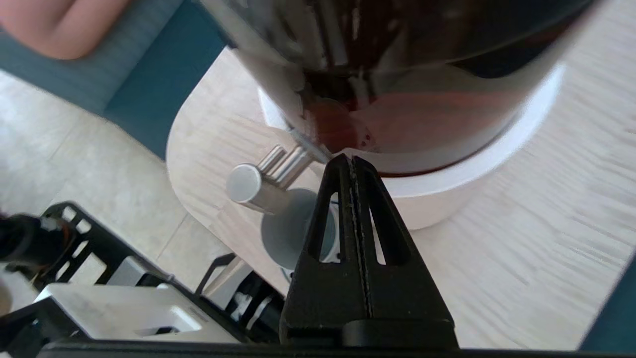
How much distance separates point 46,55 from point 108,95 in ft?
0.726

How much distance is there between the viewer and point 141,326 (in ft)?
1.482

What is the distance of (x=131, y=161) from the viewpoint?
1681mm

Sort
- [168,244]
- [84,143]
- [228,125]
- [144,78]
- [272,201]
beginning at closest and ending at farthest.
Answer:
1. [272,201]
2. [228,125]
3. [144,78]
4. [168,244]
5. [84,143]

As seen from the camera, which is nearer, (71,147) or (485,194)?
(485,194)

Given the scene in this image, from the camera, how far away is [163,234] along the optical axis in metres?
1.502

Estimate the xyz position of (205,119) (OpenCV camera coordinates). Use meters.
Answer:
(-0.193, -0.104, 0.547)

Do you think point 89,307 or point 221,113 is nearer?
point 89,307

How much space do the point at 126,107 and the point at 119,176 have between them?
75.5cm

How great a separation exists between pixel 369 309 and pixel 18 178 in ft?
8.494

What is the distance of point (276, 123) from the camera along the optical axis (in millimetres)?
232

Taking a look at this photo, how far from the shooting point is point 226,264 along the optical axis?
1075 mm

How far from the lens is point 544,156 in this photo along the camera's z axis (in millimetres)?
398

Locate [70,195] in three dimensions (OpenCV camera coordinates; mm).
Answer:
(-1369, 77, 1763)

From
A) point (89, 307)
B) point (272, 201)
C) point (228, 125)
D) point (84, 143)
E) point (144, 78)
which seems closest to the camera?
point (272, 201)

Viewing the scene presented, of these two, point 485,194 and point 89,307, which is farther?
point 485,194

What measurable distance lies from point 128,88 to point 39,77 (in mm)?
231

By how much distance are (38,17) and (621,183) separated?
4.136ft

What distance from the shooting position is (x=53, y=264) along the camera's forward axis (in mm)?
557

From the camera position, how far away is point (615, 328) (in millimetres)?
347

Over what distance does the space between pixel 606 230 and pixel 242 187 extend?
1.362ft

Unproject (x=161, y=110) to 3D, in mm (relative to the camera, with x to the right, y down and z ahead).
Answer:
(-505, -226, 1028)

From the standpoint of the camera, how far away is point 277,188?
211mm
